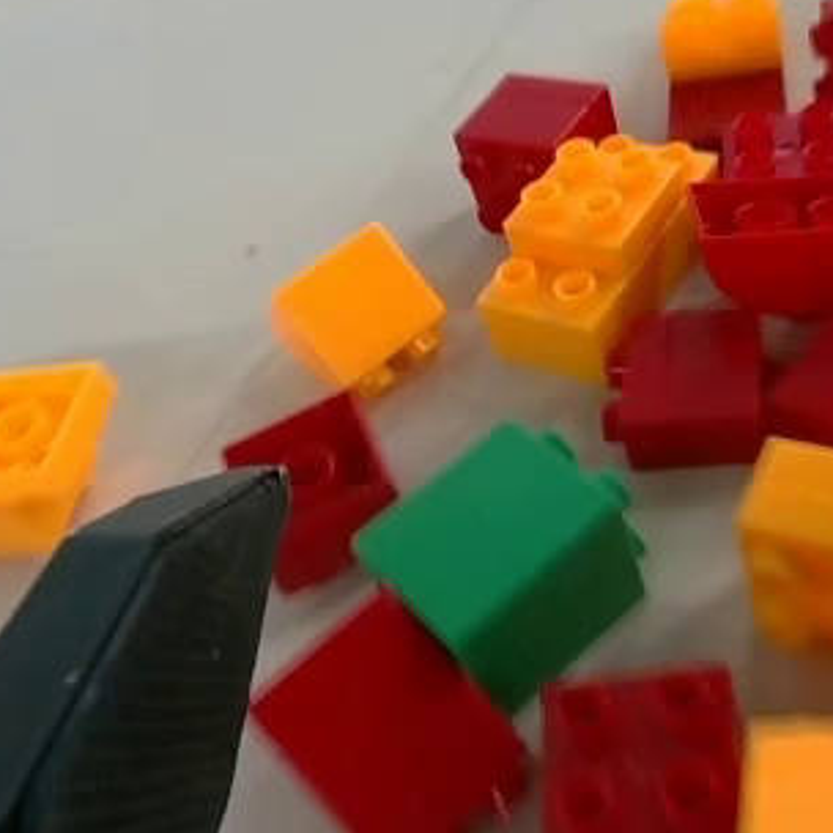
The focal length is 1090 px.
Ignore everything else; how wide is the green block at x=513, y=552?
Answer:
3.8 cm.
